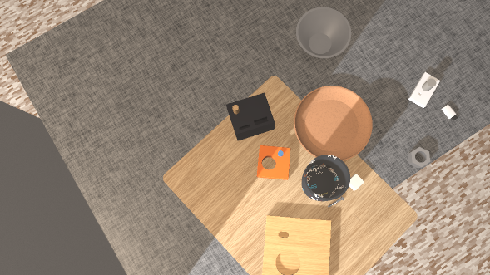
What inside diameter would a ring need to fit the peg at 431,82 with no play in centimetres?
1.9 centimetres

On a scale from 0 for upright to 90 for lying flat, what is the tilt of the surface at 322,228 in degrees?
90°

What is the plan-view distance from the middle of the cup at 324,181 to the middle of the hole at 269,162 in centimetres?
11.5 centimetres

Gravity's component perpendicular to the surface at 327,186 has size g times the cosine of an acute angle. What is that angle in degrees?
0°

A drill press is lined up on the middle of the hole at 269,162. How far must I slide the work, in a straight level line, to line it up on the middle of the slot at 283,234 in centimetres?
15.2 centimetres

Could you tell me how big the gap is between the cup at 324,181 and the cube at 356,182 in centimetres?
1.9 centimetres

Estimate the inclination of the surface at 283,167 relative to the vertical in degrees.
90°

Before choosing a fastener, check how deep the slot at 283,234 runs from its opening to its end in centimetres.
0.9 centimetres

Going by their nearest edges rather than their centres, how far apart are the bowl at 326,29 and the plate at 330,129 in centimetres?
5.9 centimetres

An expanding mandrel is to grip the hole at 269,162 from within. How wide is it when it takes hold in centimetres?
3.1 centimetres

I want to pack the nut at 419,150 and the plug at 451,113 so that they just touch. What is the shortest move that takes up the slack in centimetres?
9.6 centimetres

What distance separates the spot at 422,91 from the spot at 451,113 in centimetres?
7.9 centimetres

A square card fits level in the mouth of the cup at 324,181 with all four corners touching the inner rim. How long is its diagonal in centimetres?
7.7 centimetres

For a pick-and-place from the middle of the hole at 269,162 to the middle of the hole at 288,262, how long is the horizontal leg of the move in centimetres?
20.9 centimetres

